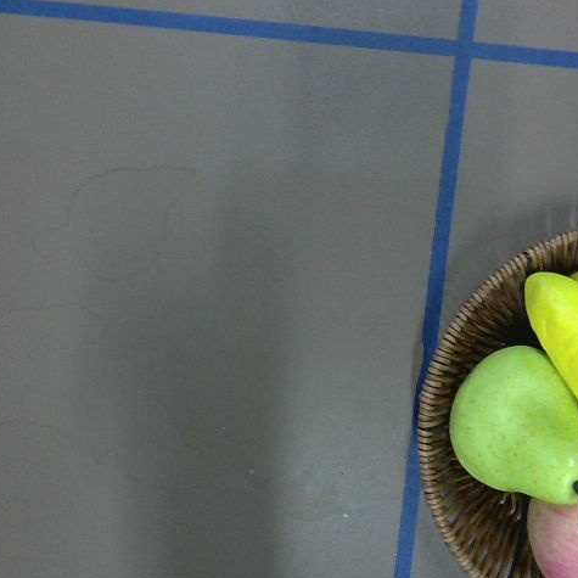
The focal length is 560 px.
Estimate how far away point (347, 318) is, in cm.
34.6
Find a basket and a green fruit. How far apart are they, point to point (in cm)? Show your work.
Basket: at (480, 520), depth: about 32.3 cm
Green fruit: at (520, 430), depth: about 26.9 cm
Difference across the image: about 6.6 cm
Depth difference = 32.3 - 26.9 = 5.4 cm
Distance = sqrt(difference across the image^2 + depth difference^2) = sqrt(6.6^2 + 5.4^2) = 8.5 cm
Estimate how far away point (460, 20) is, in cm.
34.3
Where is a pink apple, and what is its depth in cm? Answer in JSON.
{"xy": [571, 554], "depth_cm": 27.4}
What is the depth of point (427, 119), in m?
0.344
